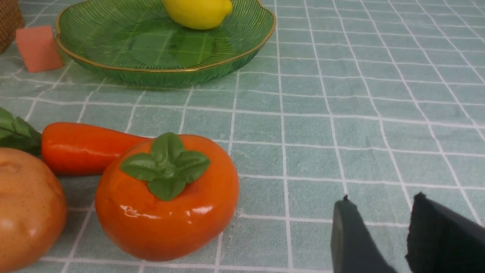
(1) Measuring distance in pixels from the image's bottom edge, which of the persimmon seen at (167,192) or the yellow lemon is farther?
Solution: The yellow lemon.
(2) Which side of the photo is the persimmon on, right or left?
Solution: Left.
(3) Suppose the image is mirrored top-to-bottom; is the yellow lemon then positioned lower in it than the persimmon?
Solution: Yes.
